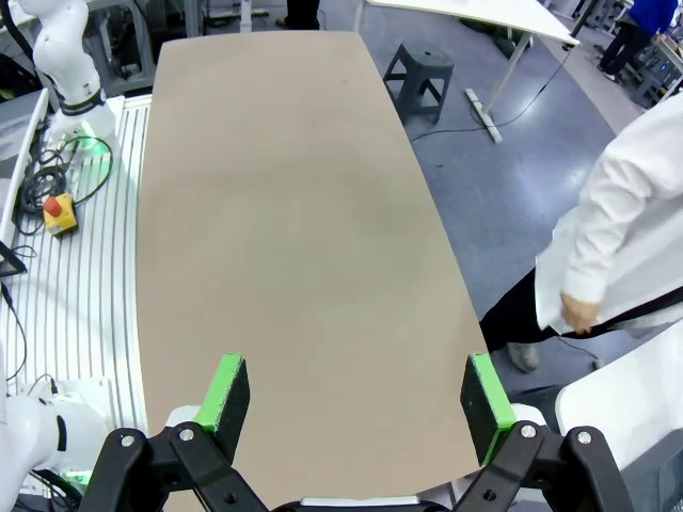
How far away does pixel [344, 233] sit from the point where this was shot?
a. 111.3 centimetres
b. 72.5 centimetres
b
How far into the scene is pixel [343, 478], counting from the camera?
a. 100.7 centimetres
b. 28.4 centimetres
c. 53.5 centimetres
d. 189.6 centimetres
c
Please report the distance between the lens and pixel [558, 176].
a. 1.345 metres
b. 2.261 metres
b
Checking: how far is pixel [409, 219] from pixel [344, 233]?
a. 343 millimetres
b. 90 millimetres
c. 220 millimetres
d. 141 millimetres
d
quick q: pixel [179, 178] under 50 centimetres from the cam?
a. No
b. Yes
a
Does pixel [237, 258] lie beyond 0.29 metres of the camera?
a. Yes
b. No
a
